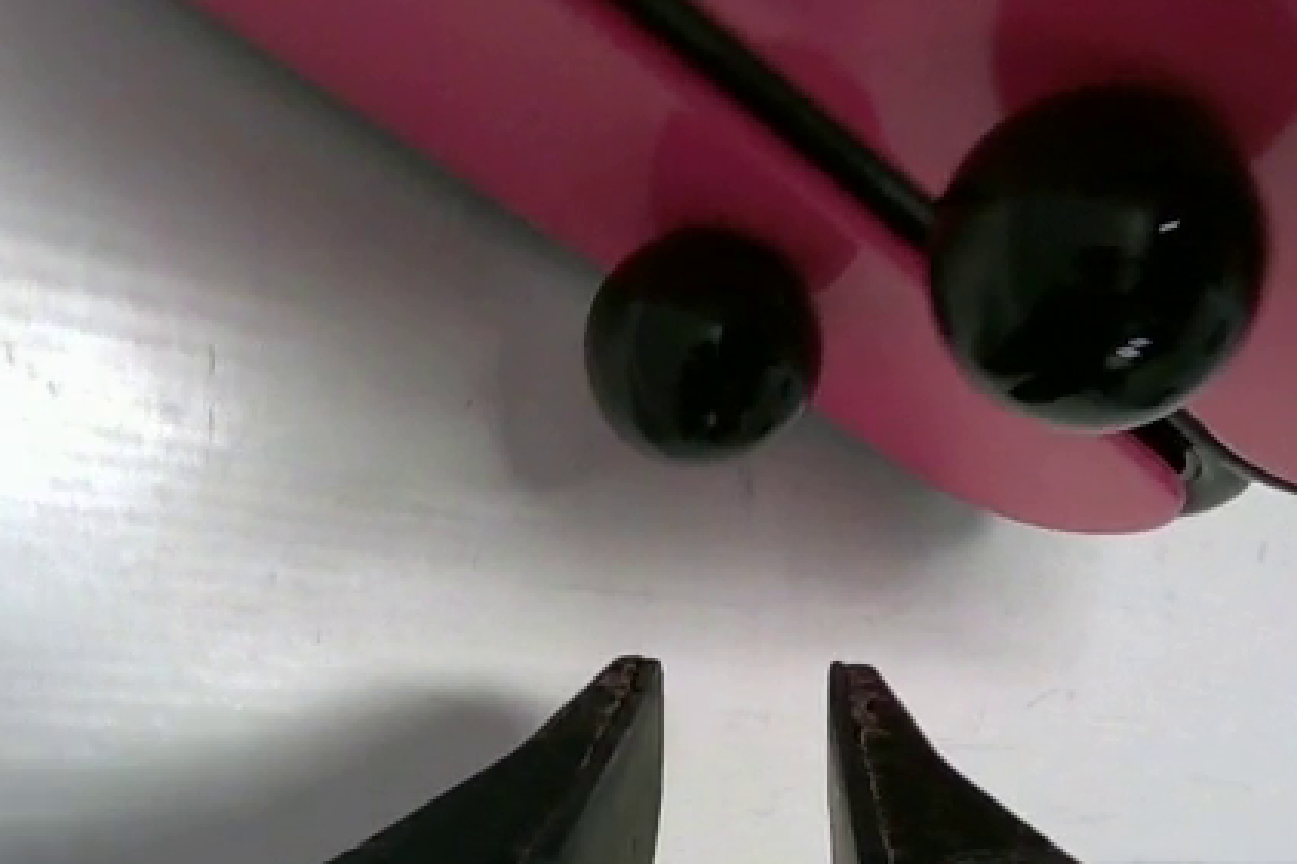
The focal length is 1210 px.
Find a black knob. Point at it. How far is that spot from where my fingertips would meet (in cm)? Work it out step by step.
Where the fingertips would meet: at (741, 689), depth ≈ 14.9 cm
Black knob: at (1098, 235), depth ≈ 9.9 cm
Forward = object depth − fingertip depth = 9.9 − 14.9 = -5.0 cm
Right of the fingertips ≈ 3.1 cm
Down from the fingertips ≈ -4.3 cm
Distance = √(forward² + right² + down²) = √((-5.0)² + 3.1² + (-4.3)²) = 7.3 cm
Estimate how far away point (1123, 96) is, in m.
0.10
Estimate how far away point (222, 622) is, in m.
0.15
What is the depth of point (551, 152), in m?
0.15
